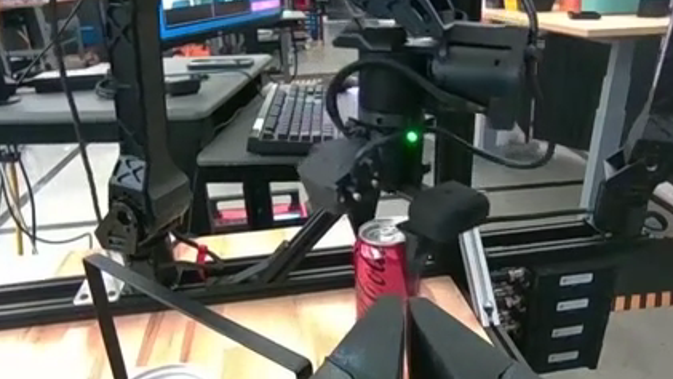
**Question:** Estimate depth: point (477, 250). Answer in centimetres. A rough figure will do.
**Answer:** Approximately 58 centimetres.

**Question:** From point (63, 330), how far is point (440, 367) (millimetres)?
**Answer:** Approximately 610 millimetres.

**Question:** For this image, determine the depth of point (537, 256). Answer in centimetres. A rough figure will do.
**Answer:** Approximately 64 centimetres.

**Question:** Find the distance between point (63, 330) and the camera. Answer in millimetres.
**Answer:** Approximately 576 millimetres.

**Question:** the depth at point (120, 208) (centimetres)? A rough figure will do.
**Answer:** Approximately 55 centimetres.

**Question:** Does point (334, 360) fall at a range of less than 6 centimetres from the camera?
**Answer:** No.

